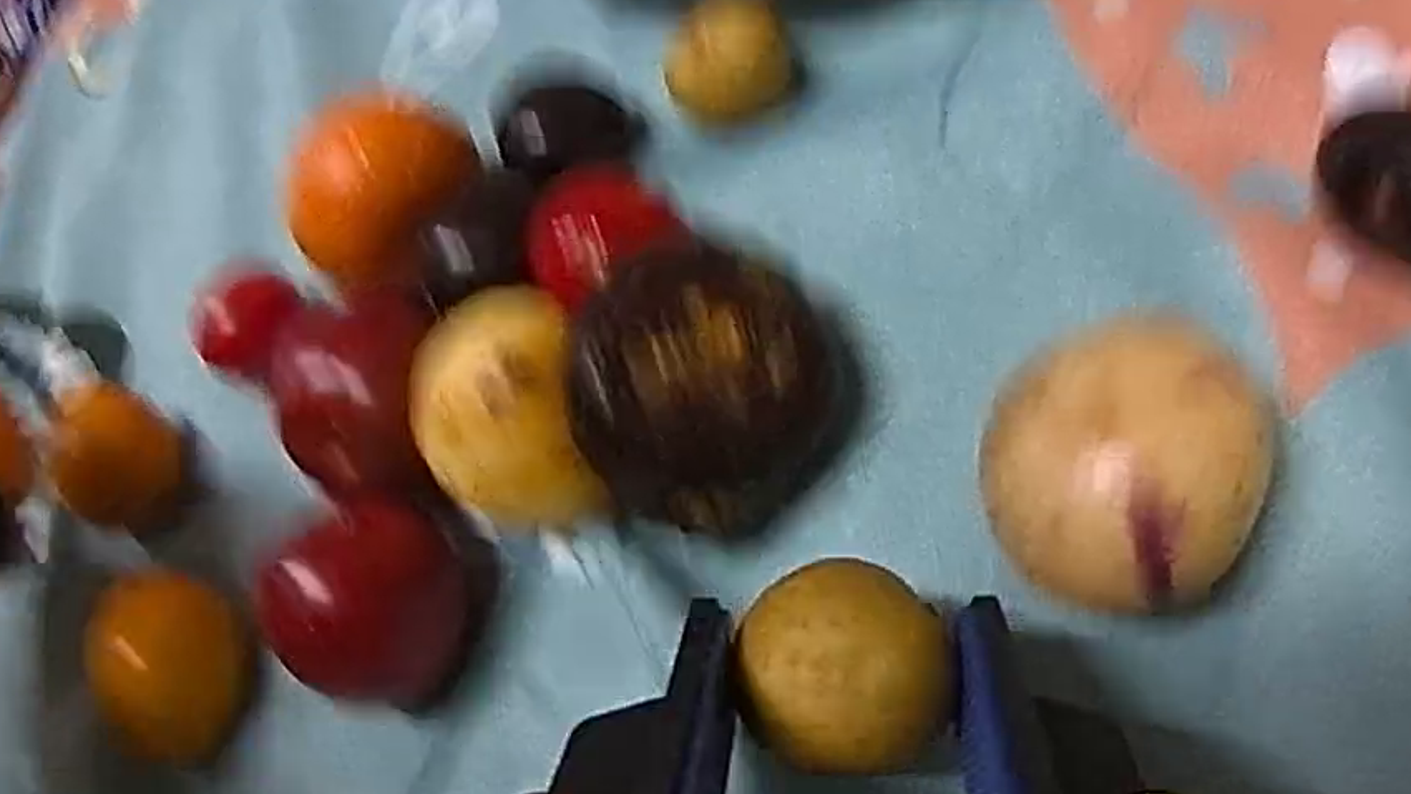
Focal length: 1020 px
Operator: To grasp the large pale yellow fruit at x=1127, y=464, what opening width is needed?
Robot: 1.6 inches.
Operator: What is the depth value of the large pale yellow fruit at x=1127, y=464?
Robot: 5.0 inches.
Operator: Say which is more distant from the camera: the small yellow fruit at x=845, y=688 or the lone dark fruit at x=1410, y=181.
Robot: The lone dark fruit.
